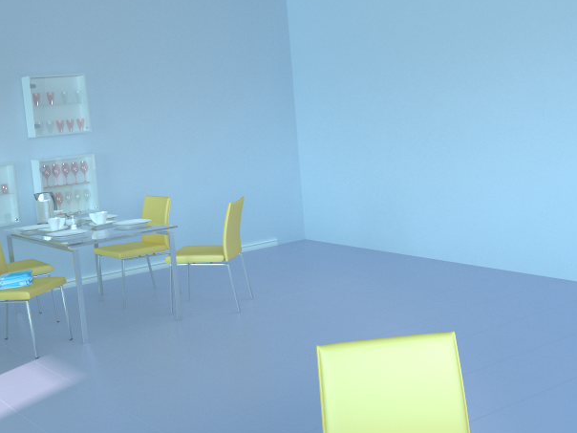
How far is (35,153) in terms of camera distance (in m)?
6.37

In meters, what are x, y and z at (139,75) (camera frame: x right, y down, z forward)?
(-1.21, -1.15, 6.86)

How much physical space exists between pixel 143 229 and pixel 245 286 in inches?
47.0

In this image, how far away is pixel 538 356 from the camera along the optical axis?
407 cm

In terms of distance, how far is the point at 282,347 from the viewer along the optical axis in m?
4.53

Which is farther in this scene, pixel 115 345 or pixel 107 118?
pixel 107 118

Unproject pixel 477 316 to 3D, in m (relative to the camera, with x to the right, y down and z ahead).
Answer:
(1.06, 0.57, 4.84)

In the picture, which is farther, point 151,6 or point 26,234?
point 151,6

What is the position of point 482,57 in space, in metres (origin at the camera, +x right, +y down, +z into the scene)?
(1.34, -1.09, 5.88)

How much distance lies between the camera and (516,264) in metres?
5.90

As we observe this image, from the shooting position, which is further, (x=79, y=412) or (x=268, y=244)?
(x=268, y=244)

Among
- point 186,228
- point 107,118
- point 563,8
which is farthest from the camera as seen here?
point 186,228

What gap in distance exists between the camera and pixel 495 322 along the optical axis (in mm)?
4698

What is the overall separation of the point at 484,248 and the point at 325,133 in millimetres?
2000

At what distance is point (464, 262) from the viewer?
6304 millimetres

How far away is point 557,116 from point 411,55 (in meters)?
1.41

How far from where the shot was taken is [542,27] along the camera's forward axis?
548cm

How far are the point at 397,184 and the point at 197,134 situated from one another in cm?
176

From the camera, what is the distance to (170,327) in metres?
5.13

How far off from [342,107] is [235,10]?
1281 mm

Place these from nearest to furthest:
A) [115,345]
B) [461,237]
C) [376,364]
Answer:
[376,364]
[115,345]
[461,237]

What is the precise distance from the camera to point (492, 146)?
233 inches

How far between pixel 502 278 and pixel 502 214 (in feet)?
1.56
